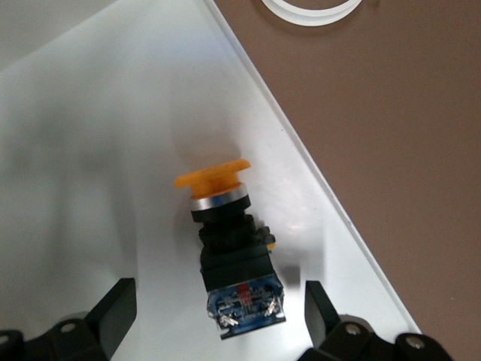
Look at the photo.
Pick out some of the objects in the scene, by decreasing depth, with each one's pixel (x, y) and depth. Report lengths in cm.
- white ring: [289, 13], 36.1 cm
- white plastic tray: [98, 124], 16.9 cm

